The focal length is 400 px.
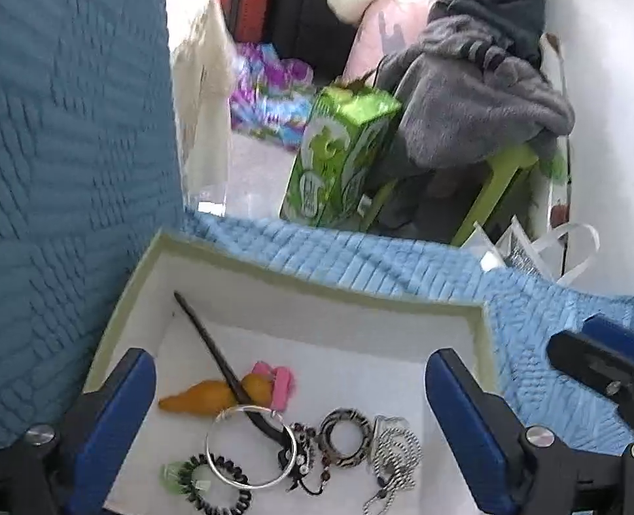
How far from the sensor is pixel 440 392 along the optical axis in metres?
0.107

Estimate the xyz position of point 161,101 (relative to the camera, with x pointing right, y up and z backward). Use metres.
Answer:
(-0.118, 0.119, -0.276)

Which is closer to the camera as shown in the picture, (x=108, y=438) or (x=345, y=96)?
(x=108, y=438)

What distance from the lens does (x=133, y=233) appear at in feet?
0.873

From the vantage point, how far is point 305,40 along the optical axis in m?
1.282

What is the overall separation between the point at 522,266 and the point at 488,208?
0.137 meters

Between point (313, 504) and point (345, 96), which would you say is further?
point (345, 96)

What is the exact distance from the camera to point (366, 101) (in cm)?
78.7

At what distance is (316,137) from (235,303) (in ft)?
1.866

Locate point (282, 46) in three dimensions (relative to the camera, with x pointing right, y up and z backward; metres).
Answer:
(-0.115, 0.768, -1.325)

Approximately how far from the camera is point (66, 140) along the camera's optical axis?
15.7cm

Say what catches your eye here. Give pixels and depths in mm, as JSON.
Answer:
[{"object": "blue cover", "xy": [426, 267], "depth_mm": 438}]

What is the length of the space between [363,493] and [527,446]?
24.9 centimetres

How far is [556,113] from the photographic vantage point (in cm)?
60.4

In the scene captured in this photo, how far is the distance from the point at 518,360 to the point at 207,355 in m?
0.316

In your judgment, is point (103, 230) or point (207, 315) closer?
point (103, 230)

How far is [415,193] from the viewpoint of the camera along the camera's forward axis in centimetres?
95.6

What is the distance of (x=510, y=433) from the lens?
0.078m
